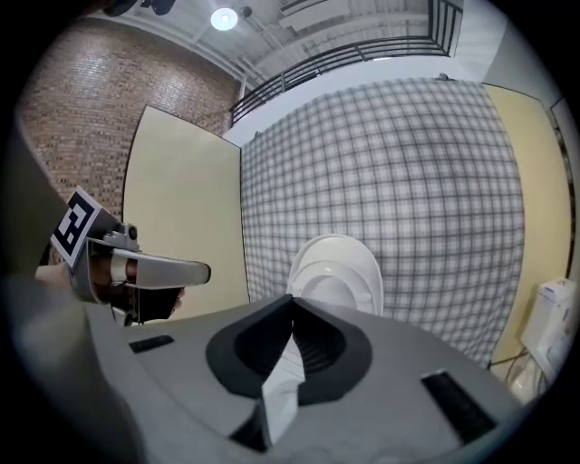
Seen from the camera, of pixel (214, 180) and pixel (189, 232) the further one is pixel (214, 180).
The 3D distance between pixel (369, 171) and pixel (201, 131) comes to 47.0 in.
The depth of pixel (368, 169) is 20.4 in.
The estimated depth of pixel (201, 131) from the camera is 32.1 in.
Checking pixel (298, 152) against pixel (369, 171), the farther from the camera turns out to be pixel (298, 152).
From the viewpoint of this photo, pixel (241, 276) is 45.8 in away.
